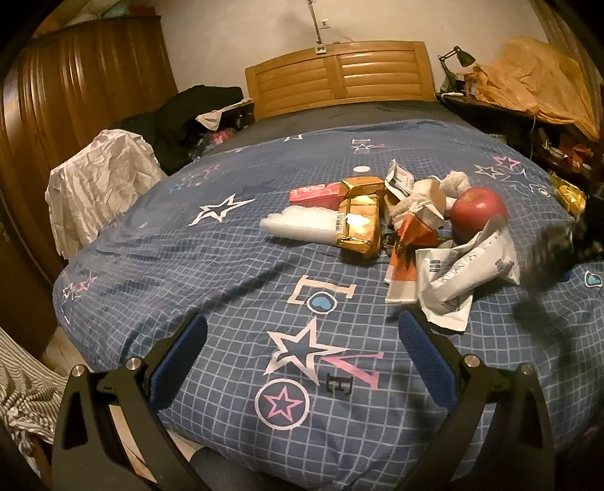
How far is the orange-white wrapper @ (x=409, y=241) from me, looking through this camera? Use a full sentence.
The camera is separated from the orange-white wrapper @ (x=409, y=241) by 17.3 cm.
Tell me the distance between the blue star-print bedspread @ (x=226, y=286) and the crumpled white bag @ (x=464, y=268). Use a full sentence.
The blue star-print bedspread @ (x=226, y=286) and the crumpled white bag @ (x=464, y=268) are 23.9 cm apart.
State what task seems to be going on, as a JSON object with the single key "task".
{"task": "picking up items from a pile on a bed with a gripper"}
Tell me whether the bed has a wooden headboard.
Yes, the bed has a wooden headboard.
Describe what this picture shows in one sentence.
An open two-jawed gripper faces a bed with a blue star-print cover, on which a red apple, a gold packet, a pink box and crumpled wrappers are piled together, with a wooden wardrobe and a desk lamp in the background.
